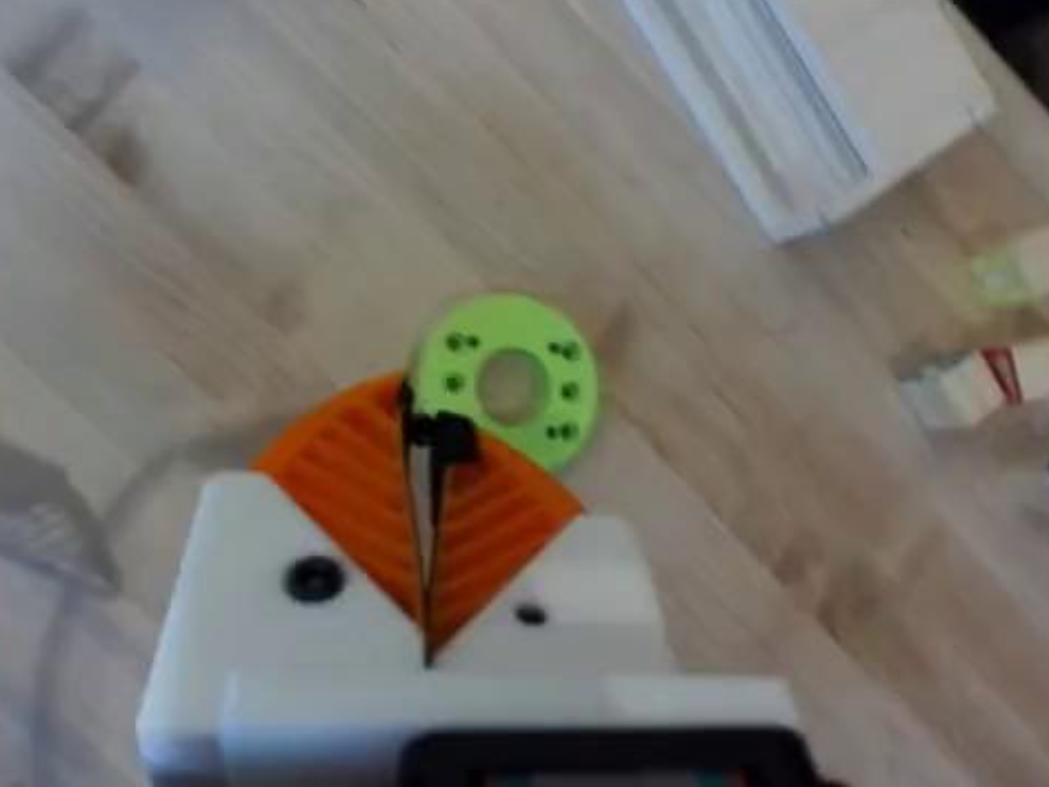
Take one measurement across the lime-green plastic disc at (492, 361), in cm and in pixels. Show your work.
Actual span ≈ 8.9 cm
Edges: (430, 332), (597, 411)
Span in the image = √((597 - 430)² + (411 - 332)²) = 185 px
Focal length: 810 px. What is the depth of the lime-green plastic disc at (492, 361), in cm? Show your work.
Depth = focal length × actual span / span in the image = 810 × 8.9 / 185 = 39.0 cm
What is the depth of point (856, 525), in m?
0.435
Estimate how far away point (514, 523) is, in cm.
16.7
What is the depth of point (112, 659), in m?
0.365
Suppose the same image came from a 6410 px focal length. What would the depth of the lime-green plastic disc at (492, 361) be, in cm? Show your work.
Depth = focal length × actual span / span in the image = 6410 × 8.9 / 185 = 308.4 cm
